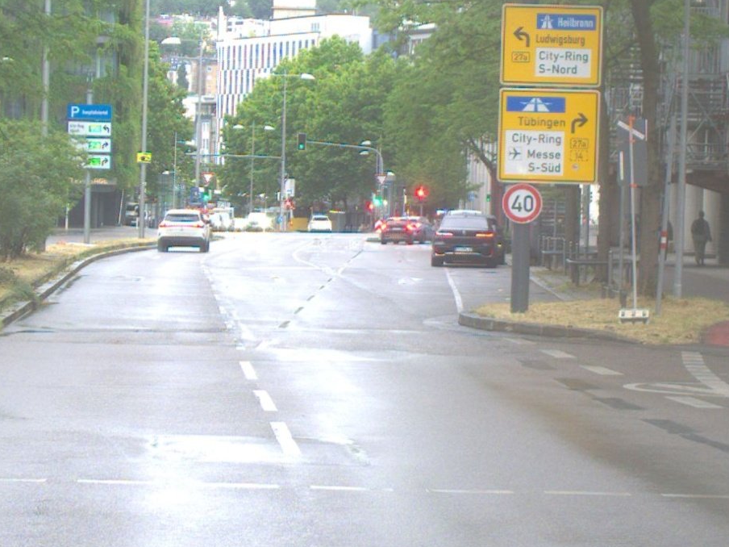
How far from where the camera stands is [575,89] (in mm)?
41957

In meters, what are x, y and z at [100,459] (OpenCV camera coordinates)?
(-1.74, 1.22, 18.15)

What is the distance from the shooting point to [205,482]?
16950 millimetres

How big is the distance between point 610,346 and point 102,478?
65.1 feet

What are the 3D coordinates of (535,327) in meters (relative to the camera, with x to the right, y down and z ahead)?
(2.46, 0.76, 39.93)

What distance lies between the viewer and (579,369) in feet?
103

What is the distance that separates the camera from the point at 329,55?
139 feet

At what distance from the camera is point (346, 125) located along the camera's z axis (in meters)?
42.1

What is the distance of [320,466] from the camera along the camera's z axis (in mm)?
18384

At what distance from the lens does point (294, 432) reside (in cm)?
2107

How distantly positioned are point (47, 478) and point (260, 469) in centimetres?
164

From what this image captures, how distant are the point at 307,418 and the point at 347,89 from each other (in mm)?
19811

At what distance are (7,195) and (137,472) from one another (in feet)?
125

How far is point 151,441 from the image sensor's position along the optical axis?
64.9 ft

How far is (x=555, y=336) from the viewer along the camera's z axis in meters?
38.3

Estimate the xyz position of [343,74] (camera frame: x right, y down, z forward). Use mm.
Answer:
(-323, -3004, 42123)
